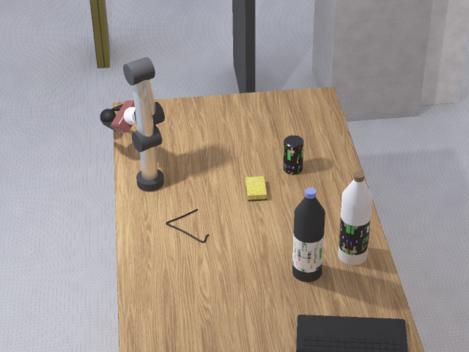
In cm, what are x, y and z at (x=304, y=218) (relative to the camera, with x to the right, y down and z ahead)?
(19.7, 12.0, 284.0)

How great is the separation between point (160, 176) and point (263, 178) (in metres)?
0.34

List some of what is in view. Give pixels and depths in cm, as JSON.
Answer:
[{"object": "bottle", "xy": [308, 238], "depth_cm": 287.6}]

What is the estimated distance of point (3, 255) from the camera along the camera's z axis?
160.08 inches

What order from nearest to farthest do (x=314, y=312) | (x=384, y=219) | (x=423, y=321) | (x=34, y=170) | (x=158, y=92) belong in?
1. (x=314, y=312)
2. (x=423, y=321)
3. (x=384, y=219)
4. (x=34, y=170)
5. (x=158, y=92)

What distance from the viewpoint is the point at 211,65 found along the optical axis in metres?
5.17

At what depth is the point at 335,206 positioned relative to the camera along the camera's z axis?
10.675 feet

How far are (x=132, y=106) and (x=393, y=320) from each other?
1.13 m

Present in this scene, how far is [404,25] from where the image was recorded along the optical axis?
4472 millimetres

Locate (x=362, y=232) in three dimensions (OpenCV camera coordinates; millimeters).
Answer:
(375, 167, 2963)

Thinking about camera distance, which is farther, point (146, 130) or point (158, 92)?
point (158, 92)

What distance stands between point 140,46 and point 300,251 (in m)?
2.67

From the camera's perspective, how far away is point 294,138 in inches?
131.44

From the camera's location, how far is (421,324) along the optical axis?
12.272 ft

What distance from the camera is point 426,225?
13.701 ft

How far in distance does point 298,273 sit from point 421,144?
1826 mm

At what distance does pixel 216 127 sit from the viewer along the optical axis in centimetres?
360.7

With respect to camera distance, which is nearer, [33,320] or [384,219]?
[33,320]
